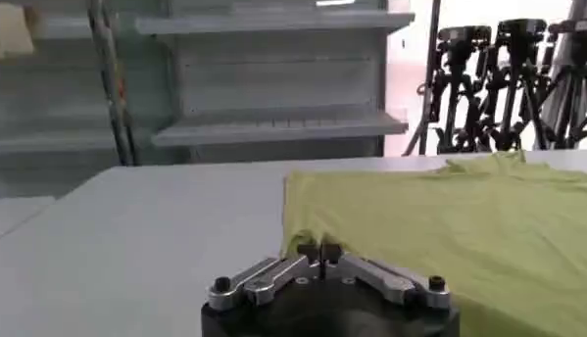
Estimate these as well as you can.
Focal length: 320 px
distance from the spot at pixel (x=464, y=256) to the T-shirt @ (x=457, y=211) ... 0.3 feet
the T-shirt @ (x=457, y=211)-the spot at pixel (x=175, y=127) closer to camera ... The T-shirt @ (x=457, y=211)
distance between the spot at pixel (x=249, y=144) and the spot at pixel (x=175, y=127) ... 1.1 feet
